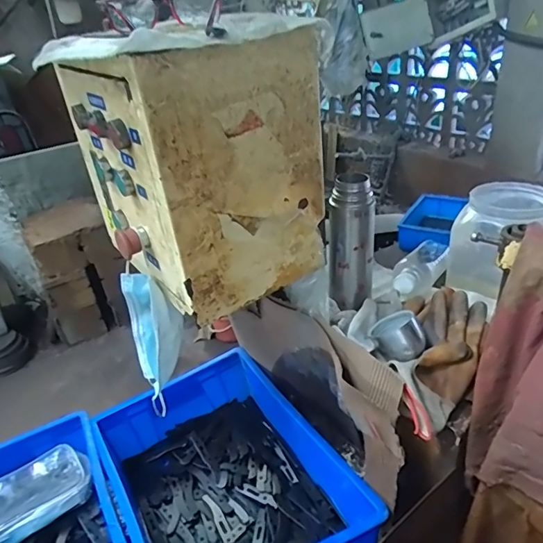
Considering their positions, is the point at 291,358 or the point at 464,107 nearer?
the point at 291,358

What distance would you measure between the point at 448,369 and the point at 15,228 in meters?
2.142

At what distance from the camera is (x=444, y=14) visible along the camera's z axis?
243.6 centimetres

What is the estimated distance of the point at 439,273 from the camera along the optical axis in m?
0.800

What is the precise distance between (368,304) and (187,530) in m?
0.452

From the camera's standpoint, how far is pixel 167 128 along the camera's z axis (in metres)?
0.416

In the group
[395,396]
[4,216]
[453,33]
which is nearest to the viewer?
[395,396]

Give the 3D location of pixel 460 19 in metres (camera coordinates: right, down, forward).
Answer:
(0.991, -1.323, 2.423)

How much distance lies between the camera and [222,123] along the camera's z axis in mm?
448

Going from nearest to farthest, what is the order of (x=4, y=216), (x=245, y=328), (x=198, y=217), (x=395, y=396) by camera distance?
1. (x=198, y=217)
2. (x=395, y=396)
3. (x=245, y=328)
4. (x=4, y=216)

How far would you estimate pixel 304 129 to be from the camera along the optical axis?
50.8 centimetres

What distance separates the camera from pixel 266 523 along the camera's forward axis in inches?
27.48

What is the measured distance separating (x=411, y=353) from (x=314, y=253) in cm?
17.2

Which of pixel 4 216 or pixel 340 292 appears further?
pixel 4 216

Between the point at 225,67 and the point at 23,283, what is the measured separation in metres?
2.190

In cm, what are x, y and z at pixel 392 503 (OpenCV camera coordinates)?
(15.5, 29.6, 59.0)

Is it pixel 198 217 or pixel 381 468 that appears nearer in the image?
pixel 198 217

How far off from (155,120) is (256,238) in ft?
0.579

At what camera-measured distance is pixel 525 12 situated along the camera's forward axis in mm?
2132

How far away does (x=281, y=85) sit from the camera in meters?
0.475

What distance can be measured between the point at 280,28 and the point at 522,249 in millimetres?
328

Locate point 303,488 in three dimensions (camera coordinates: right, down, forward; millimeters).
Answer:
(51, 348, 739)

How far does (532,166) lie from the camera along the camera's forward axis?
235.8 centimetres
